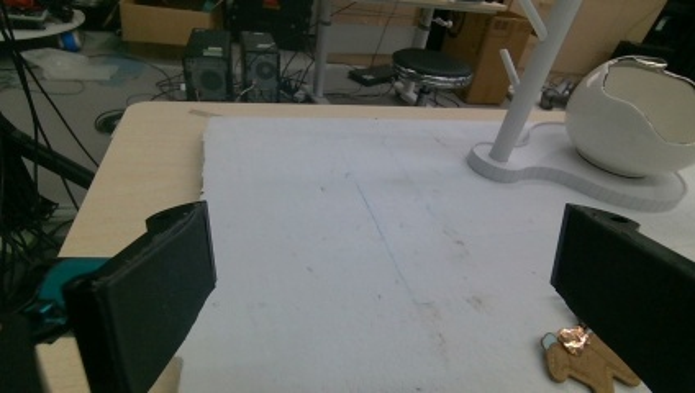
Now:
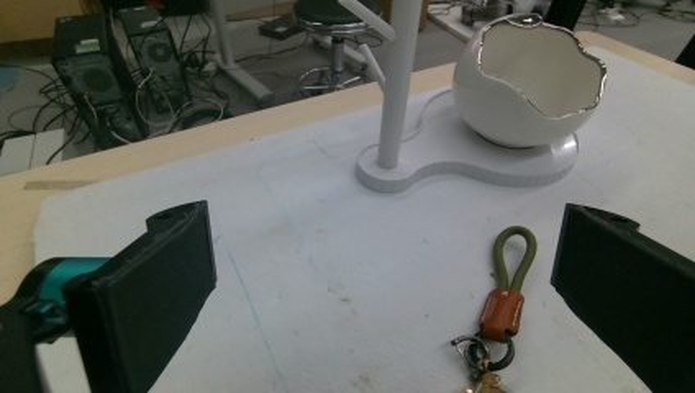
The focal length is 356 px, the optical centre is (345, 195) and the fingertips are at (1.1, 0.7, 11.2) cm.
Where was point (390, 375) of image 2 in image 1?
[501, 304]
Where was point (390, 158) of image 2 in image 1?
[504, 153]
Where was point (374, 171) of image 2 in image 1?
[487, 159]
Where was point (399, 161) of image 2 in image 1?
[509, 158]
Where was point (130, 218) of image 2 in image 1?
[279, 144]
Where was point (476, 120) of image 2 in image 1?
[586, 140]
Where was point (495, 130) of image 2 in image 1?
[606, 149]
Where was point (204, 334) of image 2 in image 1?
[337, 233]
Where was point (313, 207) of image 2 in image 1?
[430, 174]
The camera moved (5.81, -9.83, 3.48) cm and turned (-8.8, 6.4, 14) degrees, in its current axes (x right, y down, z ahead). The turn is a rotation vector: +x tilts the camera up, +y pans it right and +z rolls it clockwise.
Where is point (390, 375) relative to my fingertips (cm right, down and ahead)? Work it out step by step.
Same point in image 1: (501, 304)
Lens distortion: small
Corrected for the turn = (501, 304) rotated by (8.8, -6.4, -14) degrees = (466, 211)
Parallax in y = 211 - 375 = -164 px
Pixels from centre = 211 - 195 = 16 px
Depth = (focal length · move down - pixels from centre · move ahead) / parallax = (356 · (-9.83) - 16 · 3.48) / (-164) = (-3499.48 - 55.68) / (-164) = -3555.16 / (-164) = 21.7 cm
Right of the camera = (x - centre x) · depth / focal length = (390 - 345) · 21.7 / 356 = 2.7 cm
Down from the camera = (y - centre y) · depth / focal length = (375 - 195) · 21.7 / 356 = 11.0 cm
From the fingertips = (right, down, depth) - fingertips = (2.7, 11.0, 21.7) - (1.1, 0.7, 11.2) = (1.6, 10.3, 10.5) cm
Between the fingers? no
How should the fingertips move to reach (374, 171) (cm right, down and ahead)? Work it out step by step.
Same point in image 1: (487, 159)
Lens distortion: small
Corrected for the turn = (487, 159) rotated by (8.8, -6.4, -14) degrees = (428, 76)
Parallax in y = 76 - 171 = -95 px
Pixels from centre = 76 - 195 = -119 px
Depth = (focal length · move down - pixels from centre · move ahead) / parallax = (356 · (-9.83) - (-119) · 3.48) / (-95) = (-3499.48 - (-414.12)) / (-95) = -3085.36 / (-95) = 32.5 cm
Right of the camera = (x - centre x) · depth / focal length = (374 - 345) · 32.5 / 356 = 2.6 cm
Down from the camera = (y - centre y) · depth / focal length = (171 - 195) · 32.5 / 356 = -2.2 cm
From the fingertips = (right, down, depth) - fingertips = (2.6, -2.2, 32.5) - (1.1, 0.7, 11.2) = (1.5, -2.9, 21.3) cm
Between the fingers? no
